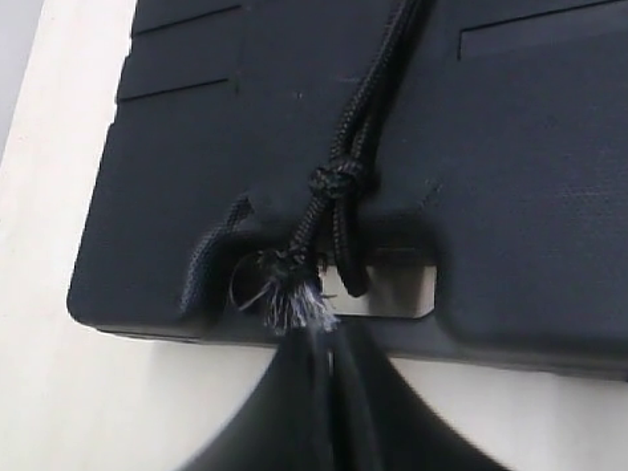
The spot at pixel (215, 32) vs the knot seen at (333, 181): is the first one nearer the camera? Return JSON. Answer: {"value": false}
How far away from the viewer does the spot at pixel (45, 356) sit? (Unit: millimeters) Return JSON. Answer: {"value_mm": 415}
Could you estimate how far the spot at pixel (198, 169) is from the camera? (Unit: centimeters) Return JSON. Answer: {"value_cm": 28.2}
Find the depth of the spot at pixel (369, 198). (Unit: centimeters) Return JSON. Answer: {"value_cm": 22.9}
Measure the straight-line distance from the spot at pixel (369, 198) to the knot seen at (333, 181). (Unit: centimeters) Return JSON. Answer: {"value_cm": 1.6}
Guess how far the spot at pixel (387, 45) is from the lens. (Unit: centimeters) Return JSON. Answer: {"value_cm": 23.3}
